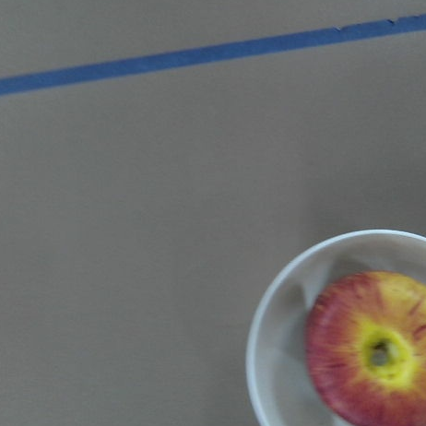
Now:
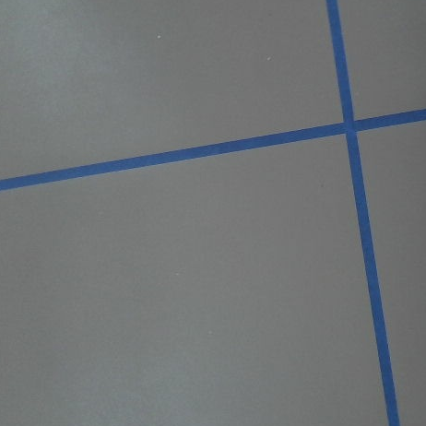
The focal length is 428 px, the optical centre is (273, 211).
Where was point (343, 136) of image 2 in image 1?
out of view
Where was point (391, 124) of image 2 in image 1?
[3, 93]
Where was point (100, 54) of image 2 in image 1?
out of view
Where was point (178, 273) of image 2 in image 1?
out of view
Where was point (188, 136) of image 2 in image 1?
out of view
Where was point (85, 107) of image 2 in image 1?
out of view
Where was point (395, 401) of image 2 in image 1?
out of view
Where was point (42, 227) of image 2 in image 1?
out of view
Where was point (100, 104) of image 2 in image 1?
out of view
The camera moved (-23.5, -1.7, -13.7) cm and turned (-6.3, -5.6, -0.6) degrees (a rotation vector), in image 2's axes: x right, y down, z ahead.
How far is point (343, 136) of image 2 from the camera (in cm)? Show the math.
In image 1: out of view, so can't triangulate
Depth ~ 38.8 cm
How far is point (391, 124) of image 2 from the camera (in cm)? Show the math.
In image 1: (3, 93)
Lens distortion: small
Without the rotation = (3, 93) rotated by (6.3, 5.6, 0.6) degrees = (51, 46)
Shift in x = 51 - 391 = -340 px
Pixels from centre = 51 - 273 = -222 px
Depth = (focal length * move right - pixels from centre * move ahead) / shift = (428 * (-23.5) - (-222) * (-13.7)) / (-340) = (-10058 - 3041.4) / (-340) = -13099.4 / (-340) = 38.5 cm
